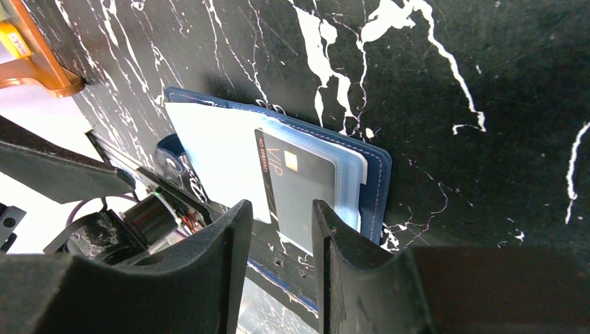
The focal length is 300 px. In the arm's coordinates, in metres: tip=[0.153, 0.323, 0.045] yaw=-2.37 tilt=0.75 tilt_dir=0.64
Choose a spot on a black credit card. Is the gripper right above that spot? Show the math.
Black credit card: pixel (298, 172)
Going straight down, the gripper lands at: (305, 183)
Offset right in the image ~ -0.006 m
Offset up in the image ~ 0.006 m
Image right, in the arm's axes = (cos(yaw), sin(yaw)) = (cos(-2.37), sin(-2.37)) = (-0.717, -0.697)
Image up, in the arm's axes = (-sin(yaw), cos(yaw)) = (0.697, -0.717)
Move = offset right * image right + offset up * image up = -0.006 * (-0.717, -0.697) + 0.006 * (0.697, -0.717) = (0.008, 0.000) m
New position = tip + move = (0.153, 0.323) + (0.008, 0.000) = (0.161, 0.323) m
Distance to move = sqrt(0.008**2 + 0.000**2) = 0.008 m
Lined up (within 0.02 m)? 0.008 < 0.02, so yes
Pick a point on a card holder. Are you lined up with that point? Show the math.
Card holder: pixel (380, 163)
Going straight down, the gripper lands at: (305, 183)
Offset right in the image ~ 0.033 m
Offset up in the image ~ 0.031 m
Image right, in the arm's axes = (cos(yaw), sin(yaw)) = (cos(-2.37), sin(-2.37)) = (-0.717, -0.697)
Image up, in the arm's axes = (-sin(yaw), cos(yaw)) = (0.697, -0.717)
Move = offset right * image right + offset up * image up = 0.033 * (-0.717, -0.697) + 0.031 * (0.697, -0.717) = (-0.002, -0.045) m
New position = tip + move = (0.153, 0.323) + (-0.002, -0.045) = (0.151, 0.278) m
Distance to move = sqrt((-0.002)**2 + (-0.045)**2) = 0.045 m
Lined up (within 0.02 m)? 0.045 >= 0.02, so no
